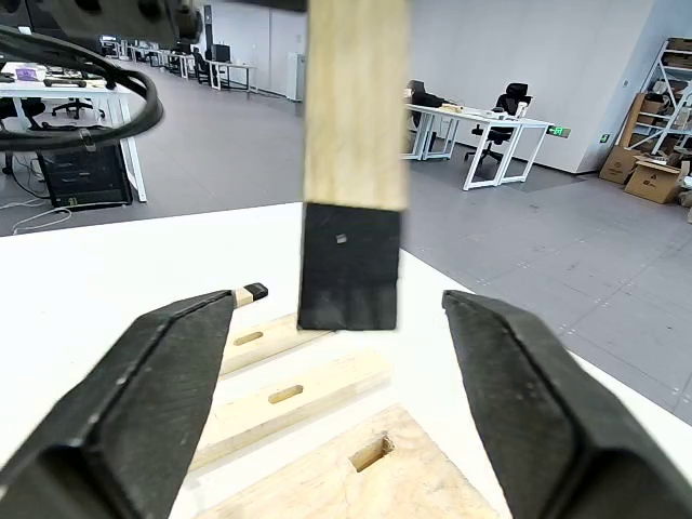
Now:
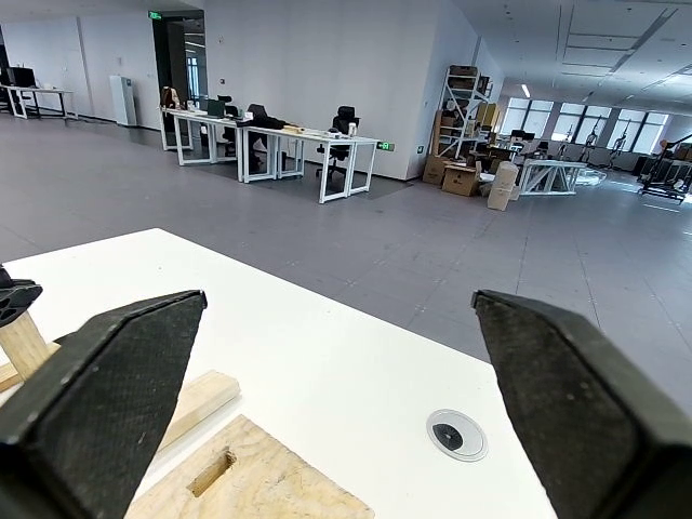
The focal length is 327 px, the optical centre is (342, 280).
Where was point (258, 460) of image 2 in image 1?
[416, 457]
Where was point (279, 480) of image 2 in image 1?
[438, 488]
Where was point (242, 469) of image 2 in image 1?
[400, 461]
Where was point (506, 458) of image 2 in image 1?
out of view
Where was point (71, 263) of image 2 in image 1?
[257, 221]
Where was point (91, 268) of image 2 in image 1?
[271, 228]
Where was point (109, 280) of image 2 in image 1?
[284, 241]
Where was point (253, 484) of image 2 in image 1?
[411, 481]
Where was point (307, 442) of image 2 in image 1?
[459, 454]
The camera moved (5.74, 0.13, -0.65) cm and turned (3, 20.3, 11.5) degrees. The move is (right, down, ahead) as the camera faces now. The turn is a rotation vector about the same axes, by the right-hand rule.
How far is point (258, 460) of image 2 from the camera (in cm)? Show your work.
Match in image 1: (416, 457)
Lens distortion: small
Without the rotation = (416, 457) rotated by (-3, -20.3, -11.5) degrees = (335, 466)
Disparity in x = 335 - 258 = 77 px
Pixels from centre = 335 - 342 = -7 px
Depth = (focal length · move right - pixels from centre · move ahead) / disparity = (327 · 5.74 - (-7) · (-0.65)) / 77 = (1876.98 - 4.55) / 77 = 1872.43 / 77 = 24.3 cm
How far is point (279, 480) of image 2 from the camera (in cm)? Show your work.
Match in image 1: (438, 488)
Lens distortion: small
Without the rotation = (438, 488) rotated by (-3, -20.3, -11.5) degrees = (361, 488)
Disparity in x = 361 - 279 = 82 px
Pixels from centre = 361 - 342 = 19 px
Depth = (focal length · move right - pixels from centre · move ahead) / disparity = (327 · 5.74 - 19 · (-0.65)) / 82 = (1876.98 - (-12.35)) / 82 = 1889.33 / 82 = 23.0 cm
